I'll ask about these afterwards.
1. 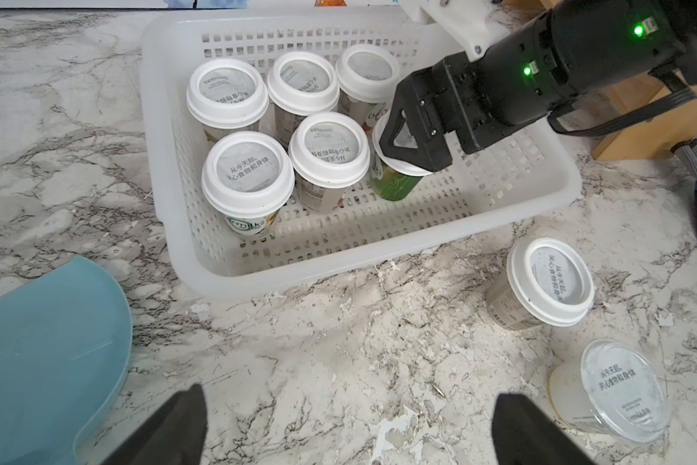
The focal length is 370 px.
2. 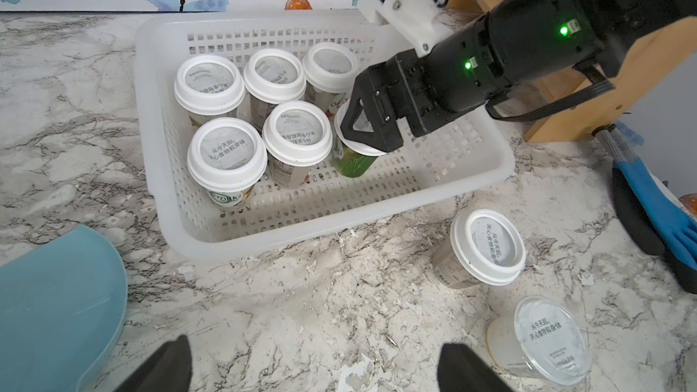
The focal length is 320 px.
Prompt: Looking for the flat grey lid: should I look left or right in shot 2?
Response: right

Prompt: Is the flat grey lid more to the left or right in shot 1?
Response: right

